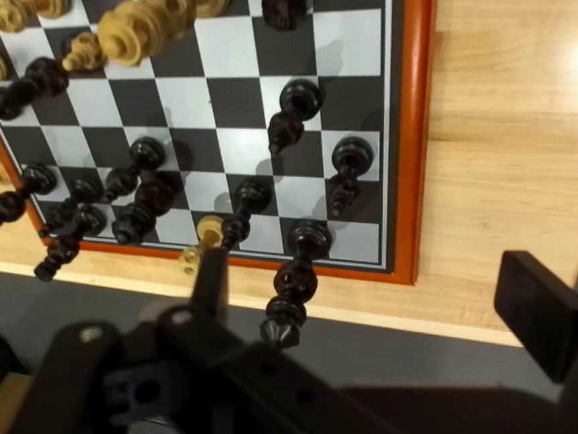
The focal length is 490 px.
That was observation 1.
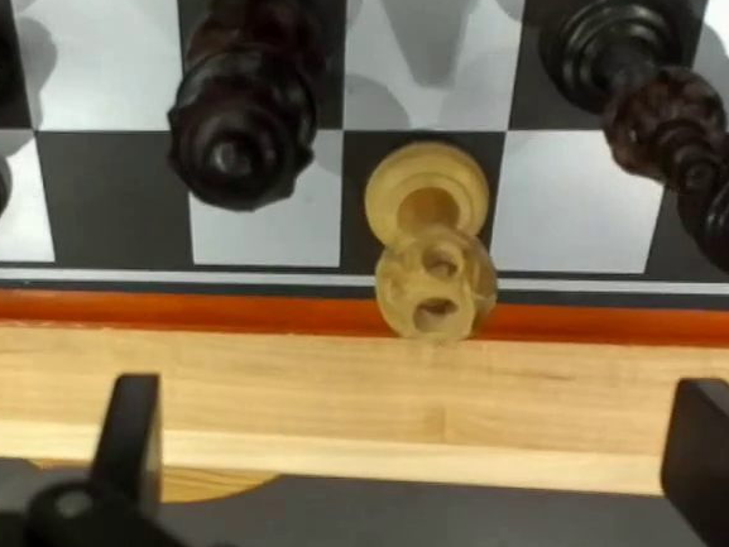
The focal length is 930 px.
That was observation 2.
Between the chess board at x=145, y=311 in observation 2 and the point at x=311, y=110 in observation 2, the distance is 0.114m.
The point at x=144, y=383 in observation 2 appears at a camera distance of 0.144m.
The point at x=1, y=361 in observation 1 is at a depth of 2.927m.
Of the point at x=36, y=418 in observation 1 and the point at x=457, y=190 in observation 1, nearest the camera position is the point at x=36, y=418 in observation 1.
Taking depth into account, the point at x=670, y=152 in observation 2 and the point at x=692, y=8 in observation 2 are 0.062m apart.
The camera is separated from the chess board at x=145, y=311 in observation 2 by 0.264m.
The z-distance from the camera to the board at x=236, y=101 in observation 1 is 0.345m.
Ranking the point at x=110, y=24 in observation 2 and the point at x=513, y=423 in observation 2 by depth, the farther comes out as the point at x=513, y=423 in observation 2.
